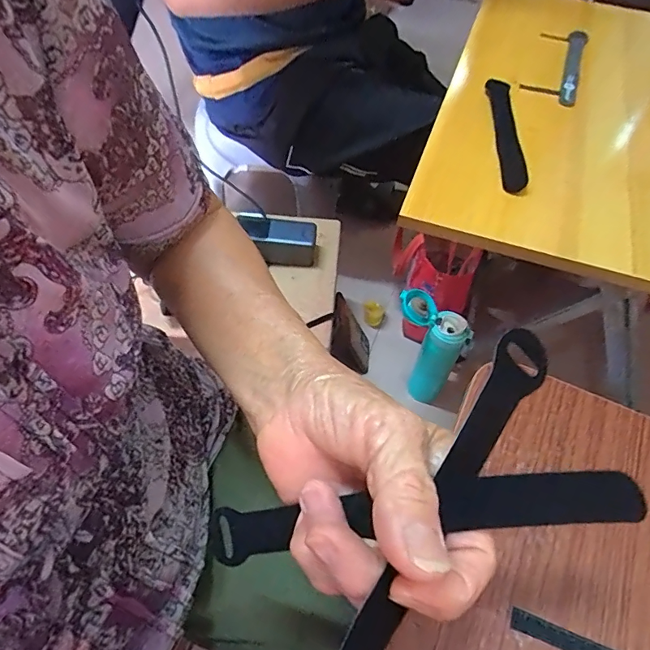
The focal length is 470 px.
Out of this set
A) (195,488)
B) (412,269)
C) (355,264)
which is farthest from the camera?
(355,264)

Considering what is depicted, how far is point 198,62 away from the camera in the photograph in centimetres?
77.1

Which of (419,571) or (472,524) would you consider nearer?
(419,571)

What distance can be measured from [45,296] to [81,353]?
0.029 meters

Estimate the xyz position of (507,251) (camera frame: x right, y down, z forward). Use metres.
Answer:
(0.174, -0.069, 0.440)

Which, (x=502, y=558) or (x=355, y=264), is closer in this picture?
(x=502, y=558)

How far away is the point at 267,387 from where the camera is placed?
8.73 inches

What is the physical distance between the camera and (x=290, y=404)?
0.674ft

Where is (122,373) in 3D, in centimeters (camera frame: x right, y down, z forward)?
(-9.8, 2.4, 22.9)

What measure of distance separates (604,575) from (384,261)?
3.683ft

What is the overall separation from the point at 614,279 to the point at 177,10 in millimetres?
632

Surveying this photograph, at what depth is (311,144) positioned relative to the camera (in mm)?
749

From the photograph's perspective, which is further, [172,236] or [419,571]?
[172,236]

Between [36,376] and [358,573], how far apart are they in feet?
0.469

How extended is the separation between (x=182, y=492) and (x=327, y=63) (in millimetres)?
680

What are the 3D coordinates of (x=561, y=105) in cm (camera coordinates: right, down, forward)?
(30.4, -28.1, 59.8)

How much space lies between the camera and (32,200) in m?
0.187

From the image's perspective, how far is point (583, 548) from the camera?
0.809 ft

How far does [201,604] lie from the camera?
1.106 feet

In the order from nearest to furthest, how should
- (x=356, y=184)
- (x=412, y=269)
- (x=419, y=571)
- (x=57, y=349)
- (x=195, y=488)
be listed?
(x=419, y=571) → (x=57, y=349) → (x=195, y=488) → (x=412, y=269) → (x=356, y=184)

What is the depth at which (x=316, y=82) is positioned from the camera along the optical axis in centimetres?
73.3

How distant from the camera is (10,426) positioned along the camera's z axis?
0.181 metres

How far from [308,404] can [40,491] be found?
0.371ft
